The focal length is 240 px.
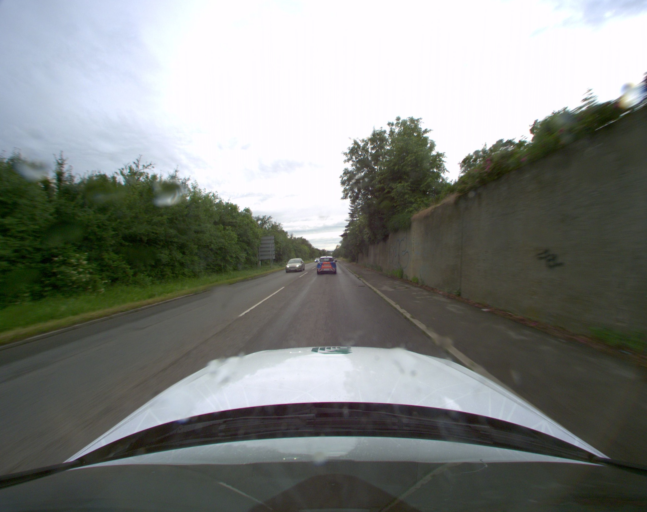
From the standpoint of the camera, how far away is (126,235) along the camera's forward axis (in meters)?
13.6

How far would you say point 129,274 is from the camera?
1294 cm

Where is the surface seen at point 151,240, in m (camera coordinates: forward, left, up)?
(17.16, 12.52, 1.01)

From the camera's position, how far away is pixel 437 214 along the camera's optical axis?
9.54 m

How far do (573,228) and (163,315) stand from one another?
982 centimetres

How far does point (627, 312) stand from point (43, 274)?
17.1m

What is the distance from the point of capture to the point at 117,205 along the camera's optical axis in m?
12.8

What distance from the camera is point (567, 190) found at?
14.0 ft

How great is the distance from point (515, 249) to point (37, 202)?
1572 cm

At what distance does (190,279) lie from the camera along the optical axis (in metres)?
17.2

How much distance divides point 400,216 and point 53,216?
15874mm

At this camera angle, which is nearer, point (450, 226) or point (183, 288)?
point (450, 226)

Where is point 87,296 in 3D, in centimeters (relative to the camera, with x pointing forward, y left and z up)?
(996, 989, -171)

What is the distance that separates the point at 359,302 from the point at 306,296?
6.84 feet

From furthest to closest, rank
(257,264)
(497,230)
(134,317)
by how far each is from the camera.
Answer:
(257,264), (134,317), (497,230)

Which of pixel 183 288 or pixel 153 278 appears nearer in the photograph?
pixel 183 288

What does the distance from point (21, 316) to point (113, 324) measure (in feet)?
11.1

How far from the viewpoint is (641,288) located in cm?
317

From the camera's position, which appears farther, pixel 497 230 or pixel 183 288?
pixel 183 288

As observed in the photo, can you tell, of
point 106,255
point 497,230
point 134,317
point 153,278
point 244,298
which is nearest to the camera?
point 497,230

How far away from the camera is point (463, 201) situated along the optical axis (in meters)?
7.71

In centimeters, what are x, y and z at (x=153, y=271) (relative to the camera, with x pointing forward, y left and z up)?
(1505, 1088, -106)

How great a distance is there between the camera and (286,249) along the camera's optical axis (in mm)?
54445
